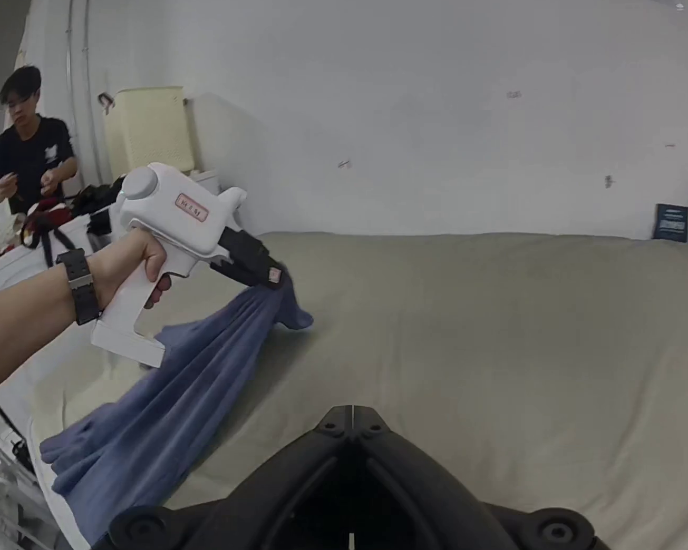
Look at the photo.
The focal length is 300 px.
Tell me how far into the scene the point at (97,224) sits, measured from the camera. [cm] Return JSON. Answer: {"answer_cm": 83.5}
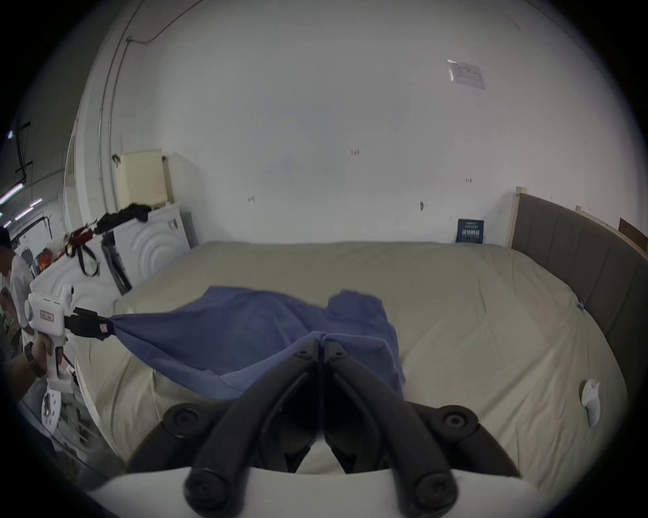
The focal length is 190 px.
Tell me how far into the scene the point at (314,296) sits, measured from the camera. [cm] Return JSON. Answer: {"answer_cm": 56.8}
